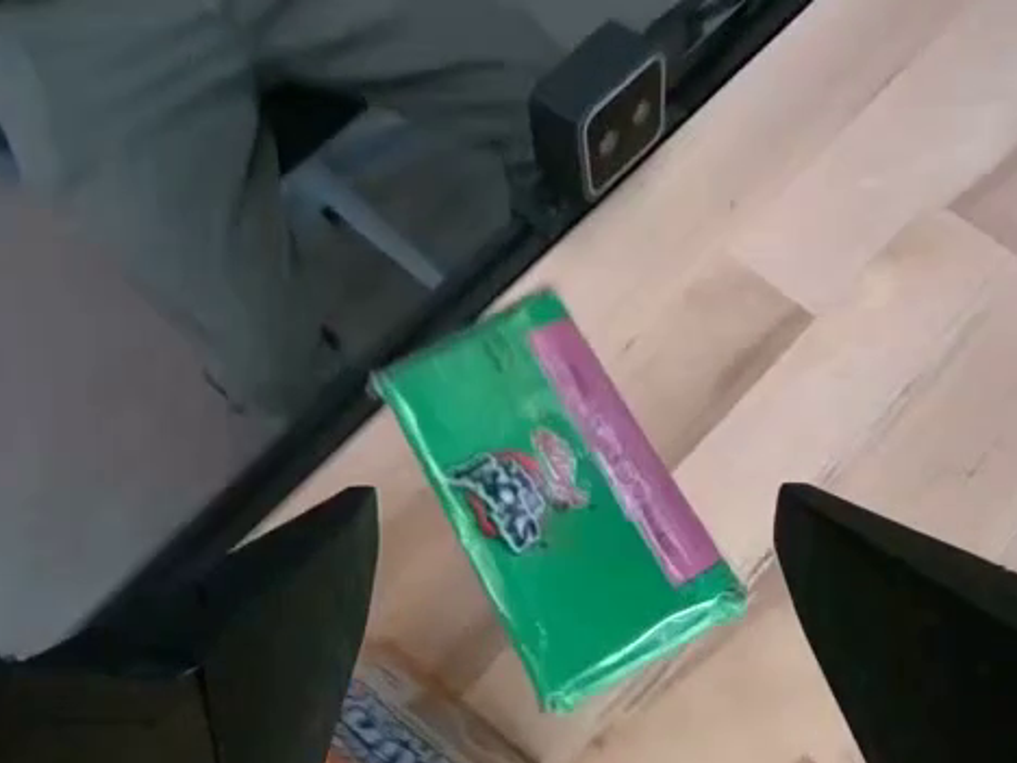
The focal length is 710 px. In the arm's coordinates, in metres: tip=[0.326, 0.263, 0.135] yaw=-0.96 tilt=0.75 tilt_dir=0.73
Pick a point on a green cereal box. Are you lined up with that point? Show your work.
Green cereal box: pixel (557, 511)
Going straight down, the gripper lands at: (588, 542)
Gap right in the image ~ -0.005 m
Gap up in the image ~ 0.006 m
Image right, in the arm's axes = (cos(yaw), sin(yaw)) = (cos(-0.96), sin(-0.96)) = (0.574, -0.819)
Image up, in the arm's axes = (-sin(yaw), cos(yaw)) = (0.819, 0.574)
Move = gap right * image right + gap up * image up = -0.005 * (0.574, -0.819) + 0.006 * (0.819, 0.574) = (0.002, 0.008) m
New position = tip + move = (0.326, 0.263) + (0.002, 0.008) = (0.328, 0.271) m
Distance to move = sqrt(0.002**2 + 0.008**2) = 0.008 m
Lined up (within 0.02 m)? 0.008 < 0.02, so yes
